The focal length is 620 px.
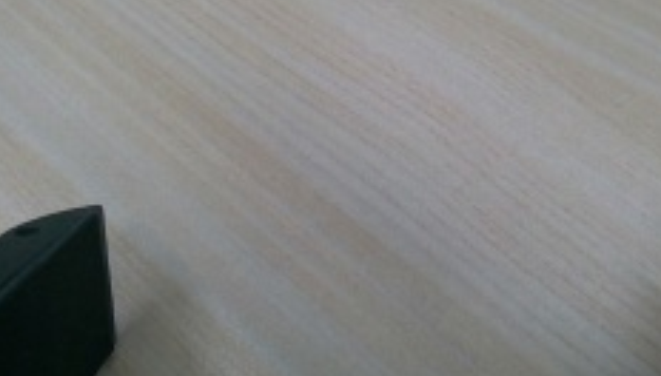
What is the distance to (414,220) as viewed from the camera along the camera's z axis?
10.4 cm

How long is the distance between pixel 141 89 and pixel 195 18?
19 millimetres

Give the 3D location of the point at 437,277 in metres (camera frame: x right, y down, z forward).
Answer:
(0.017, 0.014, 0.099)

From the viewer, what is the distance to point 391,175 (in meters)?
0.11

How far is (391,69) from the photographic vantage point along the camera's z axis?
0.12 meters

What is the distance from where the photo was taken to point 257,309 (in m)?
0.10

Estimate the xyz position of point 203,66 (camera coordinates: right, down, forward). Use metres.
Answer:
(-0.024, -0.023, 0.120)

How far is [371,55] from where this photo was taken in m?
0.12

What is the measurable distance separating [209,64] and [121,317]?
0.05 m

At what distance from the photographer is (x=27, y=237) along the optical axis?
0.237ft

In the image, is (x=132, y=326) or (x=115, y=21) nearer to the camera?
(x=132, y=326)

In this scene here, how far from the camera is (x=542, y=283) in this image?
0.10 meters

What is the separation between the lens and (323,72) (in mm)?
118

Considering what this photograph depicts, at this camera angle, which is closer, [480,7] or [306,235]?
[306,235]

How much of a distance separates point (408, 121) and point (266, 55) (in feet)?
0.10

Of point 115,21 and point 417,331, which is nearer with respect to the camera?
point 417,331

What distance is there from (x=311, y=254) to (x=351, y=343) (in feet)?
0.05

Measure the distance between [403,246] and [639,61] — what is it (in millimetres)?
61

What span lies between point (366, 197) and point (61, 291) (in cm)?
5.2

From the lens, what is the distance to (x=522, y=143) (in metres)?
0.11

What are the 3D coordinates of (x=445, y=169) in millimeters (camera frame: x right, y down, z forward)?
(20, -3, 108)
